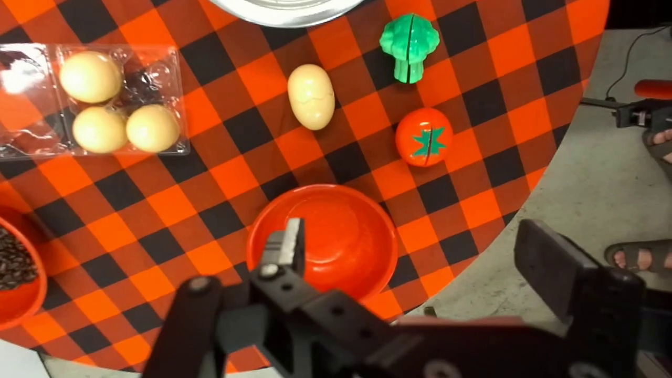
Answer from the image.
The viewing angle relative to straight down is 22 degrees.
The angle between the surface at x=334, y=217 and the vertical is 88 degrees.
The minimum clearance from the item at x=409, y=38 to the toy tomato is 0.027 m.
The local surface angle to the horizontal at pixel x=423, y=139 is 18 degrees.
